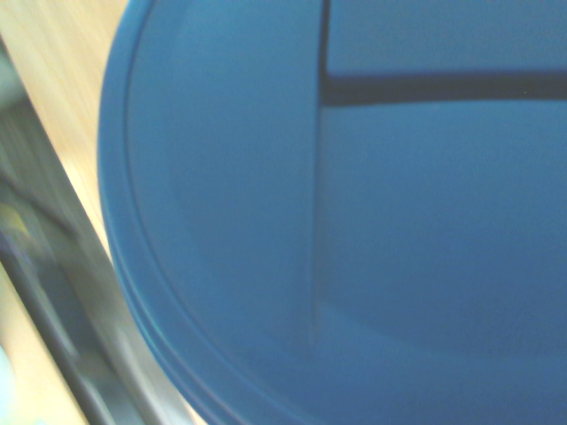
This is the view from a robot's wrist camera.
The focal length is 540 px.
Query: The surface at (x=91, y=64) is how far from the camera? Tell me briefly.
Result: Depth: 565 millimetres.
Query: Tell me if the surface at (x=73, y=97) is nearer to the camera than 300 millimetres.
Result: no
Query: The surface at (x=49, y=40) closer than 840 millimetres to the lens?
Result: yes
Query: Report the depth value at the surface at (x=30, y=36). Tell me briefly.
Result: Depth: 571 millimetres.
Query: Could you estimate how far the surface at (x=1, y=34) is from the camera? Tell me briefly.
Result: Around 572 millimetres.
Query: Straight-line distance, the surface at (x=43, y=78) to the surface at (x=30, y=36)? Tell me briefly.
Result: 51 millimetres or so.
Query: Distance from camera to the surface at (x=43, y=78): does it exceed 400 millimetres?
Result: yes
